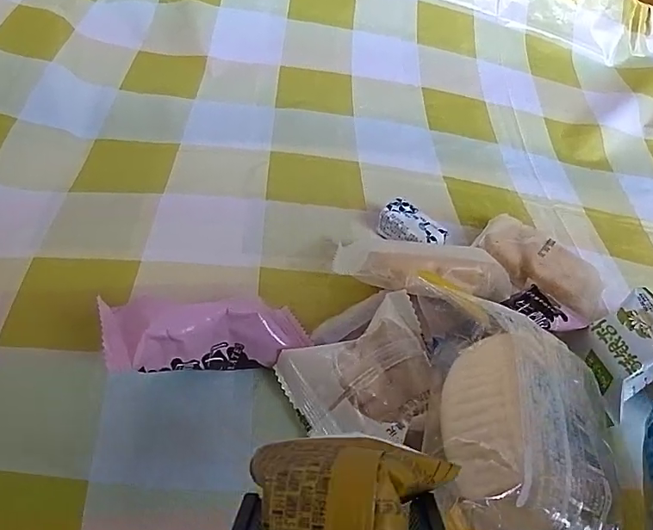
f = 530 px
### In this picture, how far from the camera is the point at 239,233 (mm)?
Looks like 265 mm.

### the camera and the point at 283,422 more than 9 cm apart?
Yes.

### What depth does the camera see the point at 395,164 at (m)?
I'd estimate 0.343 m.

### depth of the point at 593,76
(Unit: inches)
The point at 593,76 sits about 18.6 in away.

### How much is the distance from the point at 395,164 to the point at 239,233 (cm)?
roughly 12.8 cm

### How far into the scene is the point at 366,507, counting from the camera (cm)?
9.2 cm, roughly.

